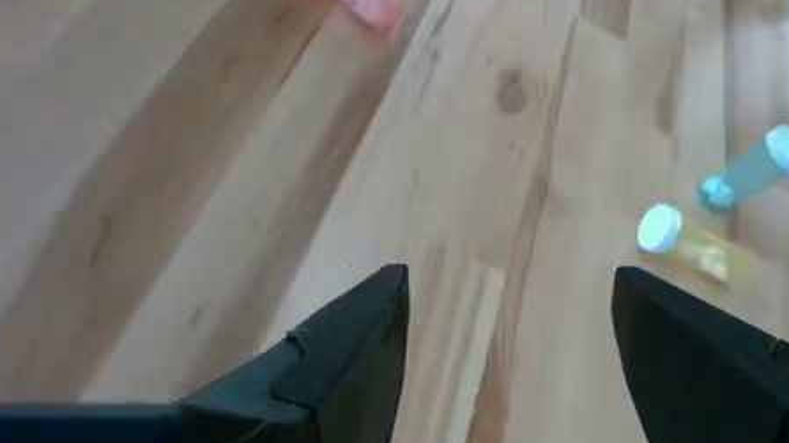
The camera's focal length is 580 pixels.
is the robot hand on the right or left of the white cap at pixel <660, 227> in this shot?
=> left
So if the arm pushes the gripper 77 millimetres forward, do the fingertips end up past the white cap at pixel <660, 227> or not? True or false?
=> false
